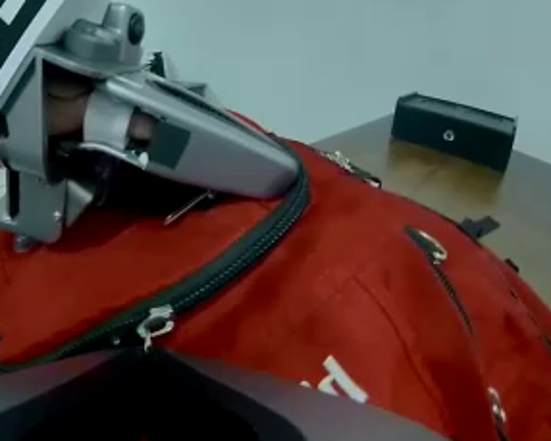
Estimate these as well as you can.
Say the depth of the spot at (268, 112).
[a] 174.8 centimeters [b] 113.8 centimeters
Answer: [b] 113.8 centimeters
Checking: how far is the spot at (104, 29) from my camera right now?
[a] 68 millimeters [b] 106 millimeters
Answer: [b] 106 millimeters
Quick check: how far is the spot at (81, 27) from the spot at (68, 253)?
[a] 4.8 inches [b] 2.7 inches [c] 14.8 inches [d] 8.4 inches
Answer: [a] 4.8 inches
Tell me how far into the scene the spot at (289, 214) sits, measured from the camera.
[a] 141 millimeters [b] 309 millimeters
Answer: [a] 141 millimeters
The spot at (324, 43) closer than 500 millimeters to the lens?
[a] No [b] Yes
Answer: [a] No
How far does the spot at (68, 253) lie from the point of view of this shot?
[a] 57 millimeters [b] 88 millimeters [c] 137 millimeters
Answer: [c] 137 millimeters
